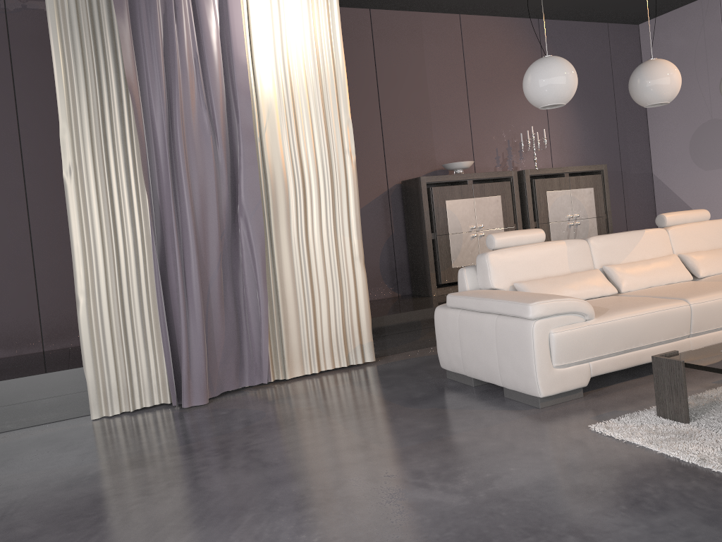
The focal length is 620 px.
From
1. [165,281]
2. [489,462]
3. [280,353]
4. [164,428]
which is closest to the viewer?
[489,462]

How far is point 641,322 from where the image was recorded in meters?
3.28

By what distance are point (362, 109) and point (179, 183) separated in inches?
95.3

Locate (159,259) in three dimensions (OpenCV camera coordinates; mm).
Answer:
(-1228, 117, 3809)

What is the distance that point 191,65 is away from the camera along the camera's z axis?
3.85 meters

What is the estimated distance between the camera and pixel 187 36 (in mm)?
3827

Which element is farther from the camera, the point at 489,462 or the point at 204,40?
the point at 204,40

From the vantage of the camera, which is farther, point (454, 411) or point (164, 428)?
point (164, 428)

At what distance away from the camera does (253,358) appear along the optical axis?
4.03 m

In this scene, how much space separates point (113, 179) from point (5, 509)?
194 cm

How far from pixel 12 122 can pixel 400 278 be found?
343 cm

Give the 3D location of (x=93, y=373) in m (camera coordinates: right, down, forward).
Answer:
(-1.59, 0.79, 3.71)

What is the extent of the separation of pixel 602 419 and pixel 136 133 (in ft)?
10.0

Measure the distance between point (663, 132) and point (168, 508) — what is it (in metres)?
6.71

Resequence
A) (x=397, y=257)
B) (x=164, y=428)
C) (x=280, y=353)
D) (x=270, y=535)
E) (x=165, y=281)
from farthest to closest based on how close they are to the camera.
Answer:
(x=397, y=257), (x=280, y=353), (x=165, y=281), (x=164, y=428), (x=270, y=535)

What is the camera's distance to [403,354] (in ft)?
15.3

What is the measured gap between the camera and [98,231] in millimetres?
3748

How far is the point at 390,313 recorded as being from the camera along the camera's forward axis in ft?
15.7

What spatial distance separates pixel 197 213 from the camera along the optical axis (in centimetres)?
383

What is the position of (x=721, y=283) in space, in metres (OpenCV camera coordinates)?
(2.26, 0.27, 3.91)

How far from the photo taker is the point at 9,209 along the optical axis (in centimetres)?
457

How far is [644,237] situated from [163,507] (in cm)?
345

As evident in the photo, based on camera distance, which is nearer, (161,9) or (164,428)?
(164,428)
